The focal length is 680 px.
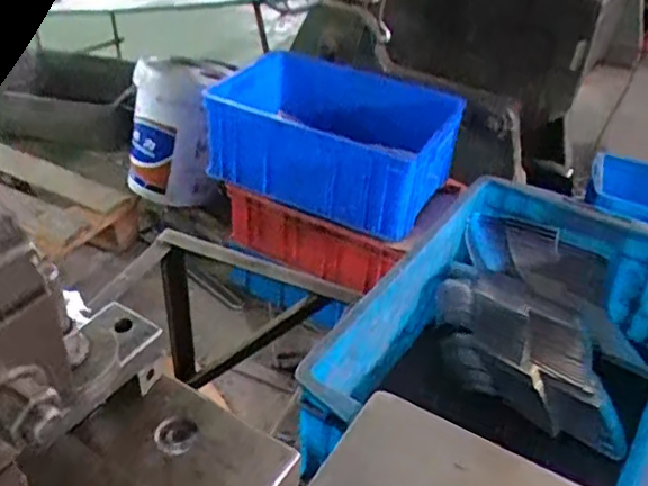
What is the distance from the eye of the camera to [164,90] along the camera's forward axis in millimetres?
1818

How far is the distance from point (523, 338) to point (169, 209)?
4.564ft

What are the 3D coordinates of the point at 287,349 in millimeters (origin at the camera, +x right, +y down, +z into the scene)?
(-82, 239, 1525)

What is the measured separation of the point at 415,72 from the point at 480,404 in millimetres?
995

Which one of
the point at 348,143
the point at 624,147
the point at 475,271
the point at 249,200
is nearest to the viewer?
the point at 475,271

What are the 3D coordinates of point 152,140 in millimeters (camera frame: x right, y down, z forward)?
(-483, -290, 1905)

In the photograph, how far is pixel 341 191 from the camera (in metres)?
1.433

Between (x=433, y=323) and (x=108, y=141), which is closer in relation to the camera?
(x=433, y=323)

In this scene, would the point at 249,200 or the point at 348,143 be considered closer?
the point at 348,143

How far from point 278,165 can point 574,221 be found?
75.4 cm

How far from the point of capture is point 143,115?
1.914 metres

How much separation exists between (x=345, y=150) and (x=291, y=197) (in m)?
0.226

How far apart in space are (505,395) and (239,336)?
1004mm

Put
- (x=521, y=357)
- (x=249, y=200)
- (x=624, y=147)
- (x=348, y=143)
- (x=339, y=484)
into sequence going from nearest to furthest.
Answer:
(x=339, y=484) → (x=521, y=357) → (x=348, y=143) → (x=249, y=200) → (x=624, y=147)

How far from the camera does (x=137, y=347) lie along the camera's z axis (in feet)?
1.588

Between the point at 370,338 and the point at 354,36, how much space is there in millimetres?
1035

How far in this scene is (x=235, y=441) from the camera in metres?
0.480

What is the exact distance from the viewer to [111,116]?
2.172m

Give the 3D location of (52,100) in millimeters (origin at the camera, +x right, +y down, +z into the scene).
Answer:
(-894, -468, 2226)

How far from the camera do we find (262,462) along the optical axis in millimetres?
469

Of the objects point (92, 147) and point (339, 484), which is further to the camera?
point (92, 147)

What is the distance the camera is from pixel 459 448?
0.557 meters

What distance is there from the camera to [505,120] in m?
1.534
